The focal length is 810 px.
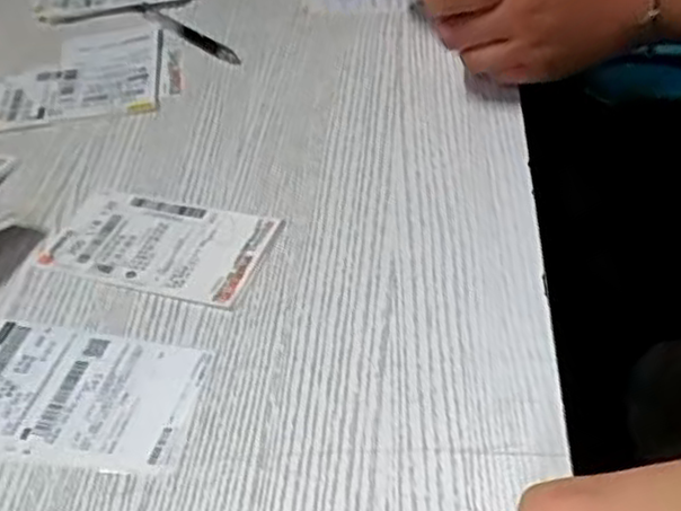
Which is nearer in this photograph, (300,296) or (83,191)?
(300,296)

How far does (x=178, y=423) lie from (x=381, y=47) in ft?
1.226

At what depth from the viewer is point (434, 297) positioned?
0.437m

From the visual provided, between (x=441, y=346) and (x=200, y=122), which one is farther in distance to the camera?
(x=200, y=122)

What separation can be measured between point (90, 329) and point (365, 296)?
151 mm

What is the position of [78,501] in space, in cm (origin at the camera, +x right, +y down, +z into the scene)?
(-11.8, 11.0, 36.1)

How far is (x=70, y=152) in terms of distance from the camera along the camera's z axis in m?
0.553

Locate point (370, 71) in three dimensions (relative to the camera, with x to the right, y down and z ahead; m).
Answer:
(0.023, -0.141, 0.620)

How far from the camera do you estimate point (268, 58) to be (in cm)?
62.4

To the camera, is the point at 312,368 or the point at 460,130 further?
the point at 460,130

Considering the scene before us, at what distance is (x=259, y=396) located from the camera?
1.307 ft

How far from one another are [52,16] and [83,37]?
4.8 centimetres

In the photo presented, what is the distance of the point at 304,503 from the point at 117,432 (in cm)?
10.0

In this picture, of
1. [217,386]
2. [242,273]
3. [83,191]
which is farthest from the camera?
[83,191]

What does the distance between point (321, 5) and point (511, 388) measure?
0.417m

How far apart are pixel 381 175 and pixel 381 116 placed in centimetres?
7.2

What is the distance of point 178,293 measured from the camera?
0.455m

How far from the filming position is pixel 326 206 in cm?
49.7

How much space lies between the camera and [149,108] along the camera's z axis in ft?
1.930

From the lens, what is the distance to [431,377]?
0.399m

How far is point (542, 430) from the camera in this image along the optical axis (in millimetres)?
371

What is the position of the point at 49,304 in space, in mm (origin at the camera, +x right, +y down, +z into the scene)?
(-163, 27, 452)

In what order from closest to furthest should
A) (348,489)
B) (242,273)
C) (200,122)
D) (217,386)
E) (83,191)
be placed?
(348,489) → (217,386) → (242,273) → (83,191) → (200,122)
